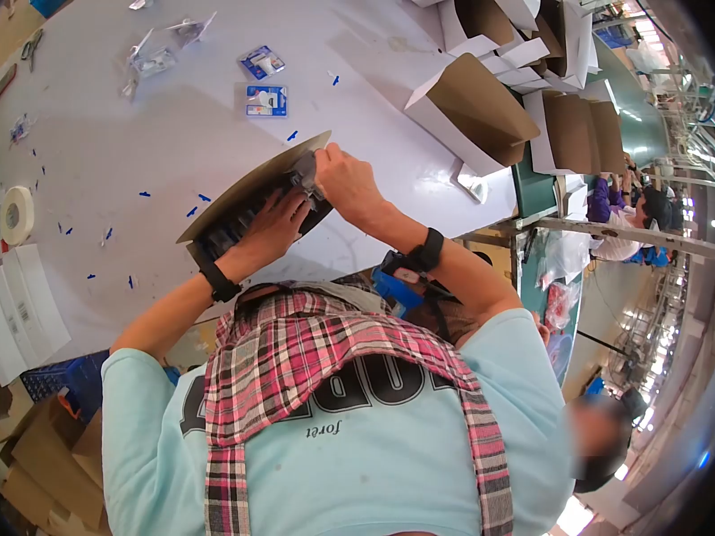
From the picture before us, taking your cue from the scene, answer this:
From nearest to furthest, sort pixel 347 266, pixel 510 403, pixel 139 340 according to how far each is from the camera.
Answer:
pixel 510 403, pixel 139 340, pixel 347 266

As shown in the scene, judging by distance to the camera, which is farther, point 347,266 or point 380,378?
point 347,266

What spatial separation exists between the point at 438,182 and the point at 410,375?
589 millimetres

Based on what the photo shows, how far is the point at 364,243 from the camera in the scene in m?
0.628

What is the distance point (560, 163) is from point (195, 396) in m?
1.088

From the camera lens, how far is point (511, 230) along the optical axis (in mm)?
837

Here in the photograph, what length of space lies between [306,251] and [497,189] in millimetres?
597

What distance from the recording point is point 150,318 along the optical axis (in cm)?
27.8

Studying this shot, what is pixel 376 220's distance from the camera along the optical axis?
0.350m

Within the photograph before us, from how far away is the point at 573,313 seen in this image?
1.115 meters

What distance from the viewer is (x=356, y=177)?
1.123 feet

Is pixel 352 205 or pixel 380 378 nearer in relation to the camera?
pixel 380 378

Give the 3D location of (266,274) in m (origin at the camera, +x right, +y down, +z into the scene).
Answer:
(-0.195, 0.015, 0.571)

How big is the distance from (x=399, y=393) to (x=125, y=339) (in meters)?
0.336

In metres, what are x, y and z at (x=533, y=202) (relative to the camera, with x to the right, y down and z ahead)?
(0.642, -0.226, 0.825)

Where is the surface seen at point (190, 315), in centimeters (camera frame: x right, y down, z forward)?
(-21.7, 6.6, 31.0)

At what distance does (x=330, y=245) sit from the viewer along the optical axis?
2.018ft

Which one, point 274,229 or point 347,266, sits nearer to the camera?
point 274,229

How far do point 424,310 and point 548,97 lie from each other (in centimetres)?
85.3

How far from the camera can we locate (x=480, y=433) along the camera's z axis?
159 mm

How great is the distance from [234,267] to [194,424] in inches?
9.45

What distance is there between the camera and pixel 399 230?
0.351 metres

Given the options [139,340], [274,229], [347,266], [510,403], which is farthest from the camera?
[347,266]
